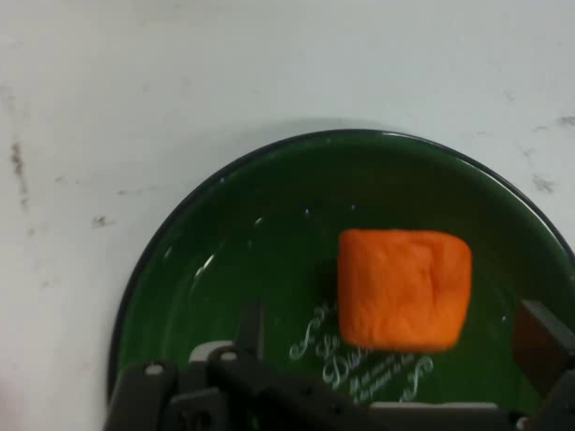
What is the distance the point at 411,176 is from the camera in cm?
30.3

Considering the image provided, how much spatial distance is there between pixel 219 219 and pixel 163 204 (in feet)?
0.116

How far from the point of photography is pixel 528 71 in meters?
0.329

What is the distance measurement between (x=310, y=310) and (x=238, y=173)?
8.1 cm

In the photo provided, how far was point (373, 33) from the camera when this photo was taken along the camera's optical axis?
337mm

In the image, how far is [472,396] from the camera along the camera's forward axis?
28.3 centimetres

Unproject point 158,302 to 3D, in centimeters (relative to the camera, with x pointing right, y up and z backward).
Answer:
(-6.6, -4.5, -28.9)

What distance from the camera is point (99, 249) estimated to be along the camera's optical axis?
308 mm

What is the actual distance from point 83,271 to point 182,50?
5.52 inches

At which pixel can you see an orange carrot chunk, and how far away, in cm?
(404, 288), 24.4 cm

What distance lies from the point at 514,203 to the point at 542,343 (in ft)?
0.507

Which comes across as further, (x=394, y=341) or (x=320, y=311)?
(x=320, y=311)

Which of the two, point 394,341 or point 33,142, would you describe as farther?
point 33,142

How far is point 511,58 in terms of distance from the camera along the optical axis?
1.086ft

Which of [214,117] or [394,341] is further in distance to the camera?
[214,117]

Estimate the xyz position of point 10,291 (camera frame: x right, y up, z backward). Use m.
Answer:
(-0.146, -0.040, -0.303)

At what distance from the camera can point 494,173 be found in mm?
299

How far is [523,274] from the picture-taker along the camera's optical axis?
0.293 metres
